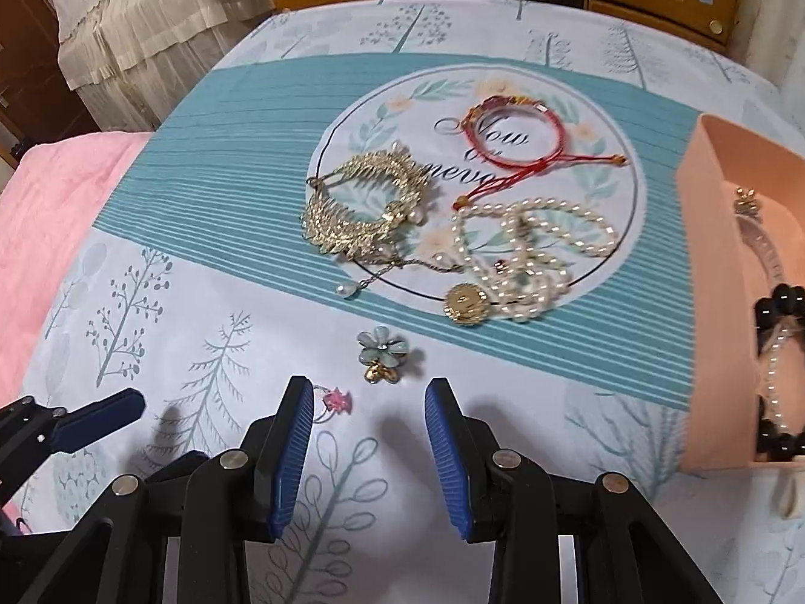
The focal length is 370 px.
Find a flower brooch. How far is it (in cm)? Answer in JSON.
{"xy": [383, 355], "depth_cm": 16.1}
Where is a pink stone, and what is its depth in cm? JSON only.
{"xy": [331, 405], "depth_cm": 15.9}
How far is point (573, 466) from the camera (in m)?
0.12
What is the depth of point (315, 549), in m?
0.13
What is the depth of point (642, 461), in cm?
11.1
